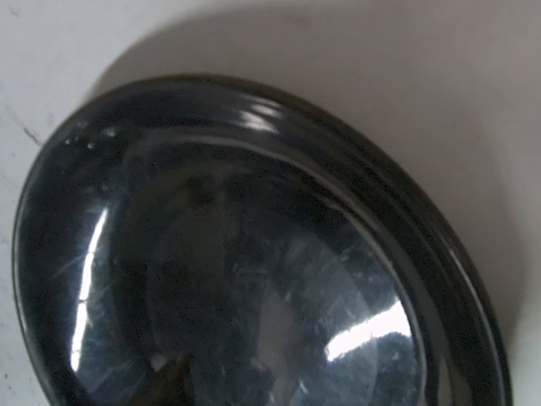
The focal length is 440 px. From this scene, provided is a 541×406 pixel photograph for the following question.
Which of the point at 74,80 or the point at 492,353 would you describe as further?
the point at 74,80

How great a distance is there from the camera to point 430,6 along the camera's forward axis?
8.8cm

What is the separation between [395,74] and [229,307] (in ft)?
0.27

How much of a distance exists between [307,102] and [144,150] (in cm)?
4.7

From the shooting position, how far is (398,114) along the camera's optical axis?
0.10 meters

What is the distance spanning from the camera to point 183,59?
0.412ft

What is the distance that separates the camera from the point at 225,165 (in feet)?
0.40

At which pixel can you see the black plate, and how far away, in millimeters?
(256, 286), 134 millimeters

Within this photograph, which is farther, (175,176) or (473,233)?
(175,176)

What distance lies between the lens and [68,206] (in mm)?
151

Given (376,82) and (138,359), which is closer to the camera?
(376,82)

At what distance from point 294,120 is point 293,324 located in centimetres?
5.7

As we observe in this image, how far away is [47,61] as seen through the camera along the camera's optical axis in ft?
0.49

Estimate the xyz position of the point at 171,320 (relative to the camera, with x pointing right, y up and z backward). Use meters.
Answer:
(-0.028, -0.032, -0.156)

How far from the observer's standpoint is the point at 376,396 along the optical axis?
125 mm

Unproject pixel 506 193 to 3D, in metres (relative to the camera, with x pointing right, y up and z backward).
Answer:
(0.056, 0.001, -0.095)

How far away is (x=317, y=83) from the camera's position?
10.8 centimetres

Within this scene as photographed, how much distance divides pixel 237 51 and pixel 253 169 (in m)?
0.03
